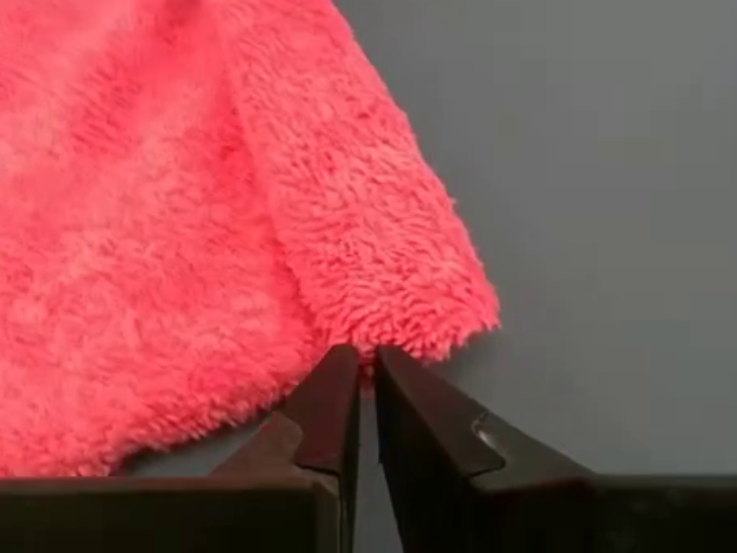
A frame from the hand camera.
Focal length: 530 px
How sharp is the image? Slightly soft and blurry.
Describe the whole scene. A fluffy, bright pinkish-red cloth lies on a plain grey surface, filling the left side of the view with a fold along its right side. Two dark gripper fingers reach up from the bottom and meet the cloth's lower edge. The rest of the surface on the right is bare.
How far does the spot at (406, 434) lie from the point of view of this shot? ~0.080 meters.
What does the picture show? A dark two-fingered gripper is at the edge of a fluffy pinkish-red cloth on a plain grey surface.
